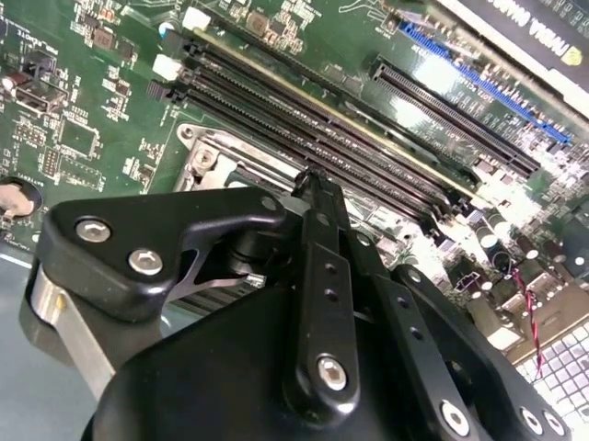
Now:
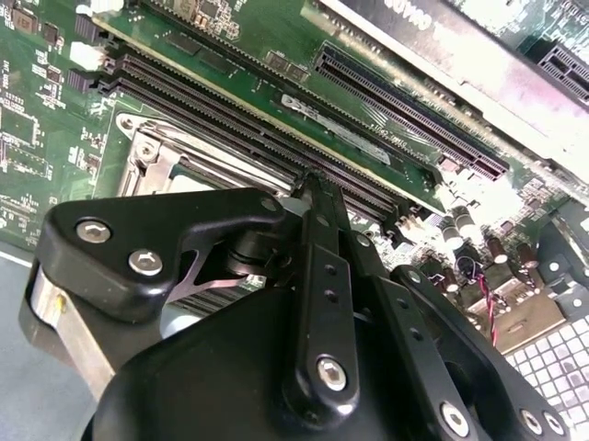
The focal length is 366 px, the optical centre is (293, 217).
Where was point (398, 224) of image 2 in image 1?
[439, 223]
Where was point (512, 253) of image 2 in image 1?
[539, 249]
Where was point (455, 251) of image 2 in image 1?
[489, 248]
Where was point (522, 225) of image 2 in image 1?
[548, 222]
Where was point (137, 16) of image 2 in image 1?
[220, 32]
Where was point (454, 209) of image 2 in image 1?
[486, 209]
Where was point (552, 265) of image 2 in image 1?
[578, 260]
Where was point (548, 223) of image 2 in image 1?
[571, 220]
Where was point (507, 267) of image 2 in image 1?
[536, 263]
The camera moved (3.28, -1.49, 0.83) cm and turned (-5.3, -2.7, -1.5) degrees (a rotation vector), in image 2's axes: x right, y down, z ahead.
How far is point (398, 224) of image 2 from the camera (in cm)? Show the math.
Same point in image 1: (439, 223)
Lens distortion: small
Without the rotation = (439, 223) rotated by (5.3, 2.7, 1.5) degrees = (460, 193)
Parallax in x = 460 − 398 = 62 px
Pixels from centre = 460 − 293 = 167 px
Depth = (focal length × move right − pixels from centre × move ahead) / parallax = (366 × 3.28 − 167 × 0.83) / 62 = (1200.48 − 138.61) / 62 = 1061.87 / 62 = 17.1 cm
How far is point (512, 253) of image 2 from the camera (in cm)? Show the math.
Same point in image 1: (539, 249)
Lens distortion: small
Without the rotation = (539, 249) rotated by (5.3, 2.7, 1.5) degrees = (563, 222)
Parallax in x = 563 − 512 = 51 px
Pixels from centre = 563 − 293 = 270 px
Depth = (focal length × move right − pixels from centre × move ahead) / parallax = (366 × 3.28 − 270 × 0.83) / 51 = (1200.48 − 224.1) / 51 = 976.38 / 51 = 19.1 cm
